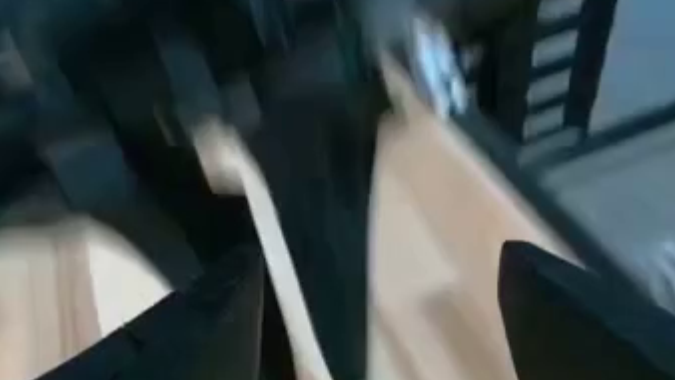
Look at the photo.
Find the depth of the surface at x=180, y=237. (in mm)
158 mm
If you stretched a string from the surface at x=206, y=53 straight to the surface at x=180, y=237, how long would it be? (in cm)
5 cm
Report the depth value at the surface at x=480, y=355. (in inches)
12 in
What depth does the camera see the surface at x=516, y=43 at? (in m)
0.55 m
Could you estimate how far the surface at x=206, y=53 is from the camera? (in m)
0.14 m
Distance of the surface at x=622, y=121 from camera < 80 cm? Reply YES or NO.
NO
